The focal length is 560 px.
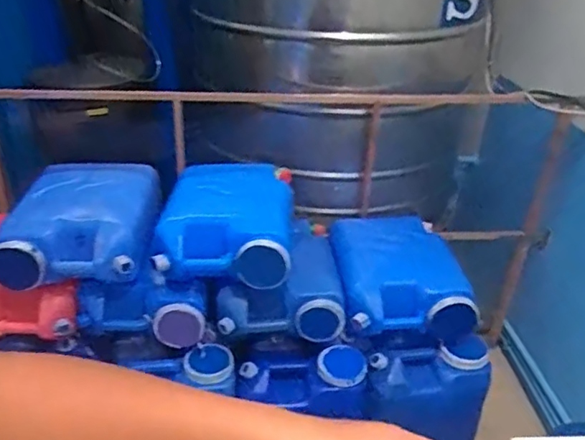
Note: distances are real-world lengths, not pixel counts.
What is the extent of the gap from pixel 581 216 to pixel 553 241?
0.12 m

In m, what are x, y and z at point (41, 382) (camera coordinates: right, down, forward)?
(-0.164, 0.106, 0.362)

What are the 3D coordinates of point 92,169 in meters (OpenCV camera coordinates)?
(-0.537, -0.135, 1.512)

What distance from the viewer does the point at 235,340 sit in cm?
142.5

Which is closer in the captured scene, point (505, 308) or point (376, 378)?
point (376, 378)

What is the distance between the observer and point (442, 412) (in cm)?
146.2

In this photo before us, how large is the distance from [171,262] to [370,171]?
2.379 ft

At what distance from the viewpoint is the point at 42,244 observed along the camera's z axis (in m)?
1.31

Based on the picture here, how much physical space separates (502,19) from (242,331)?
4.284ft

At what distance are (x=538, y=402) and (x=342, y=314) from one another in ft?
3.37

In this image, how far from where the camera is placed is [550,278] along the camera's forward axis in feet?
6.00

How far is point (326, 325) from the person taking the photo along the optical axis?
4.609 ft

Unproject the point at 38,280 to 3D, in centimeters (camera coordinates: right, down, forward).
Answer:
(-58.8, 13.9, 128.8)

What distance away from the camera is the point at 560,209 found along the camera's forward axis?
1.72 meters

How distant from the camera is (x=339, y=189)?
70.00 inches

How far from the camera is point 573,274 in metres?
1.79

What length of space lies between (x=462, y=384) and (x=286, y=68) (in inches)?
48.75

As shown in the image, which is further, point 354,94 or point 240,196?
point 354,94

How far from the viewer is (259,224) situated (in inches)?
53.24

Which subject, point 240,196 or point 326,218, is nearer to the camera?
point 240,196

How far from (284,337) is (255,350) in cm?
8.3

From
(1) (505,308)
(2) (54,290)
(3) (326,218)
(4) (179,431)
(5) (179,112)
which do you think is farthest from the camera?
(1) (505,308)

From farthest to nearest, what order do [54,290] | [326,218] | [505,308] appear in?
[505,308]
[326,218]
[54,290]
